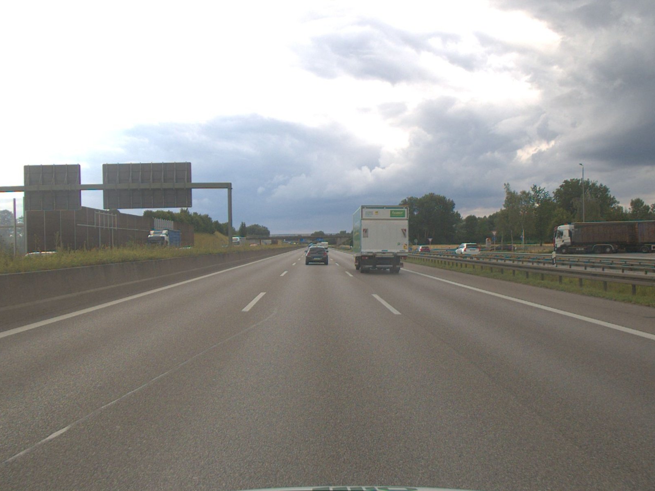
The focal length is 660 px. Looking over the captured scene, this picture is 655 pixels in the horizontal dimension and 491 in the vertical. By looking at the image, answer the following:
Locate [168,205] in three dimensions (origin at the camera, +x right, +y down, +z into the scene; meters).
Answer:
(-15.84, -3.84, 65.97)

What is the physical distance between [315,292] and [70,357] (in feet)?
40.6

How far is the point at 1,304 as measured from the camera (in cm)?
1261

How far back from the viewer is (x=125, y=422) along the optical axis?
5.62 metres

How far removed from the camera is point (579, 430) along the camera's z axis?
549 cm

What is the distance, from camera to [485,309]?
15.7m

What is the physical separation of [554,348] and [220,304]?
30.1ft

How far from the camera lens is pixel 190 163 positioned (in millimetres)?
66048

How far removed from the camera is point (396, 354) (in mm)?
9299

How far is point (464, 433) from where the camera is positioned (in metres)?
5.40

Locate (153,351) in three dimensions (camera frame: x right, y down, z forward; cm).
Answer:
(-252, 147, 960)

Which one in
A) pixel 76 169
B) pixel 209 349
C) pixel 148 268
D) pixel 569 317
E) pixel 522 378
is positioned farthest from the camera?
pixel 76 169

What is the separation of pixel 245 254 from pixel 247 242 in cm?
1308

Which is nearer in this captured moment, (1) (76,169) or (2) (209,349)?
(2) (209,349)

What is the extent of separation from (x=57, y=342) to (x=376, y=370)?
534 centimetres

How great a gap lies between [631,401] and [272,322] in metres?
7.63

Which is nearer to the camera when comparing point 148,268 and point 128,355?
point 128,355

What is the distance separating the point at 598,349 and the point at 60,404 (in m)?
7.32

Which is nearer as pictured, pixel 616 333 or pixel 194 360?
pixel 194 360

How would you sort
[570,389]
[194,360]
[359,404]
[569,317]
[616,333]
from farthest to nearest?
[569,317]
[616,333]
[194,360]
[570,389]
[359,404]

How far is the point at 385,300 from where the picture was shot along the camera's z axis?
1790 centimetres

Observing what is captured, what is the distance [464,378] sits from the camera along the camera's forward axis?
299 inches

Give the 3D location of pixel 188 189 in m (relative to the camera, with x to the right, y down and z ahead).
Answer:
(-13.86, -5.32, 66.06)
